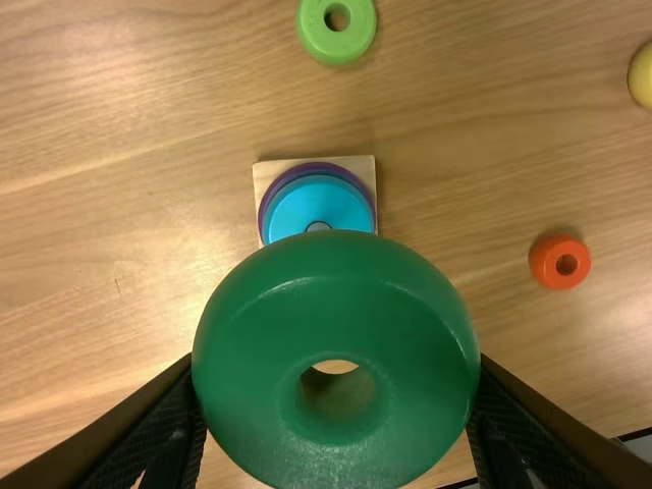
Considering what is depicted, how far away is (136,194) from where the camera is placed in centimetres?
28.6

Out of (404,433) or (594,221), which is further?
(594,221)

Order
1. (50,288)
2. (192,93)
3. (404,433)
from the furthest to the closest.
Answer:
(50,288), (192,93), (404,433)

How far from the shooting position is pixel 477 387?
7.0cm

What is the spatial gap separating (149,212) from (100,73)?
0.322 ft

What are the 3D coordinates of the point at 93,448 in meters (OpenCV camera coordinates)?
(-0.033, 0.029, 0.056)

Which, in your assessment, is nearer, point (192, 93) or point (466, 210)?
point (192, 93)

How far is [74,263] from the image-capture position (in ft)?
0.96

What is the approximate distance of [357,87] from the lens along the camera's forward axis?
28.0 centimetres

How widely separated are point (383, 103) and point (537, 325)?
0.717 feet

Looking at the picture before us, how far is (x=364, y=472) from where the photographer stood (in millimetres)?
83

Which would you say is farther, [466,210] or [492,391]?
[466,210]

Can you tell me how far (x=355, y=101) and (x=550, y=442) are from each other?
0.851 ft

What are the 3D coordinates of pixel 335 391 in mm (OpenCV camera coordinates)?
(1, 36, 95)

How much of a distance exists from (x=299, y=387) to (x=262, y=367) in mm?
12

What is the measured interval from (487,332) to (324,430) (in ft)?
0.91

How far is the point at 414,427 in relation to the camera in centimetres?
8.1

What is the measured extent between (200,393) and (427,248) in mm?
256

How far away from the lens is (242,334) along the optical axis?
7.6cm

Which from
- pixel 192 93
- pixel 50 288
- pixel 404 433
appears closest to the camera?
pixel 404 433

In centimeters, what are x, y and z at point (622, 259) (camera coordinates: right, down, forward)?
(23.8, 1.4, 32.0)

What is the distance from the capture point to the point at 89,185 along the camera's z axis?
0.28 meters

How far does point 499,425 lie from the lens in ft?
0.20
